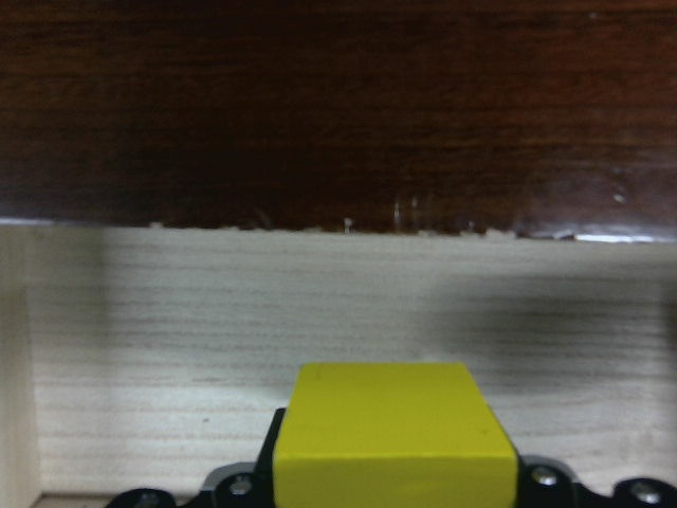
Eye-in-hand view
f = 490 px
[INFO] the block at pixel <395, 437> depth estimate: 10.8 cm
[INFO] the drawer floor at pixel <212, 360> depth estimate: 17.7 cm
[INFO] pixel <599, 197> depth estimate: 10.7 cm
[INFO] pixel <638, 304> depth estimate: 17.2 cm
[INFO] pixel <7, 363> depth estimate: 16.6 cm
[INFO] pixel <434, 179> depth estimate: 10.6 cm
